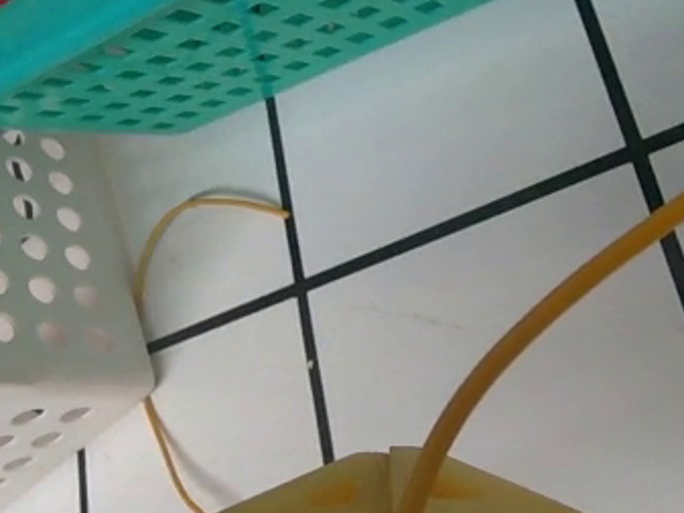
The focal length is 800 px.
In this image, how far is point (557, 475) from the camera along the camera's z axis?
0.587 ft

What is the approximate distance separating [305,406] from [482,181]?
78mm

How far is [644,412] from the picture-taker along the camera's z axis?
6.68 inches

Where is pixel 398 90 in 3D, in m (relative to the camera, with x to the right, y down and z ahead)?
(0.016, -0.047, 0.222)

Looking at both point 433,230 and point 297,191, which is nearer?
point 433,230

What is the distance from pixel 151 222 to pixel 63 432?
0.072 m

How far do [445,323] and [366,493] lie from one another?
12.4 centimetres

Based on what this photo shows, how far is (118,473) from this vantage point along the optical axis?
26.1 centimetres

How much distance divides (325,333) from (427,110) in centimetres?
6.7

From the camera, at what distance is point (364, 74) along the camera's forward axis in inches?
9.08

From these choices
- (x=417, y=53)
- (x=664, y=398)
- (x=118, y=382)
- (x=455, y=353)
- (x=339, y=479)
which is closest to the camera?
(x=339, y=479)

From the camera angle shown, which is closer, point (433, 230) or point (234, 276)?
point (433, 230)

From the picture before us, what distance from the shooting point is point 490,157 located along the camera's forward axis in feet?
0.662

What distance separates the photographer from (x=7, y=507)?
0.292m

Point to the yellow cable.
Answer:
(678, 201)

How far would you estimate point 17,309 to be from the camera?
22.4cm

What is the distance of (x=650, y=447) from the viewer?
0.168m

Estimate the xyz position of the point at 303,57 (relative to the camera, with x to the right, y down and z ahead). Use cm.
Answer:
(-1.0, -5.3, 21.3)
